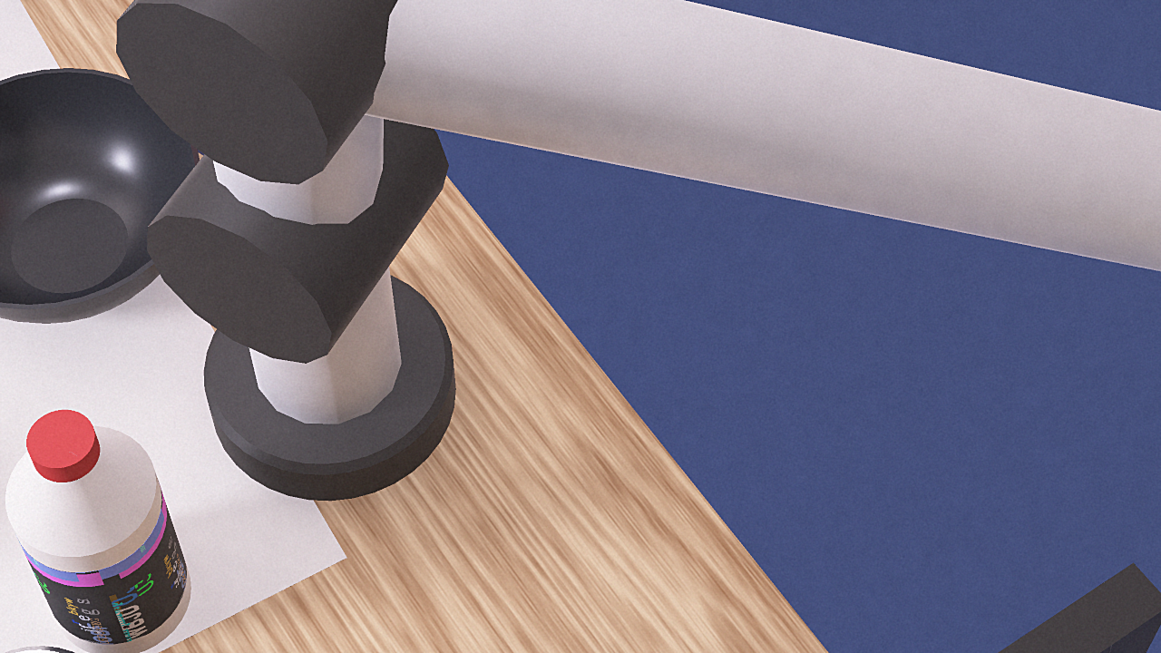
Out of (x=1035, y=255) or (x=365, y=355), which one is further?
(x=1035, y=255)

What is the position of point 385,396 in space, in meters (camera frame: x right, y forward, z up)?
(-0.100, 1.098, -0.036)

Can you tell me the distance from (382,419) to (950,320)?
4.125 feet

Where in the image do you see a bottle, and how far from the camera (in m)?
(98, 535), 0.966 m

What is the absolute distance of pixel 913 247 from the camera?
2.301 meters

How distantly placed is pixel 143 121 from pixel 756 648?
1.465 feet

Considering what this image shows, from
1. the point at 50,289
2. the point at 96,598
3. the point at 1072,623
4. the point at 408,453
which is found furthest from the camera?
the point at 50,289

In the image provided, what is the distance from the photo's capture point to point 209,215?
0.936 meters

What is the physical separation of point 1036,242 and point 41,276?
0.537m

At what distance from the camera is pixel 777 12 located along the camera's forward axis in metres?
2.484

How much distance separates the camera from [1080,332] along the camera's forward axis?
88.22 inches

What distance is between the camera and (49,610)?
1071mm

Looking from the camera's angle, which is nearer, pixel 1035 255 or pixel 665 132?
pixel 665 132

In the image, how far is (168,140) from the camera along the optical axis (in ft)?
3.882

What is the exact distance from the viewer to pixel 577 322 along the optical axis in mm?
2247

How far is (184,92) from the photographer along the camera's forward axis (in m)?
0.858

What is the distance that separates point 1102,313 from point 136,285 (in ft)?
4.519

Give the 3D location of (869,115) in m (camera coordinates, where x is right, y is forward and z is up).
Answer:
(0.126, 0.935, 0.092)
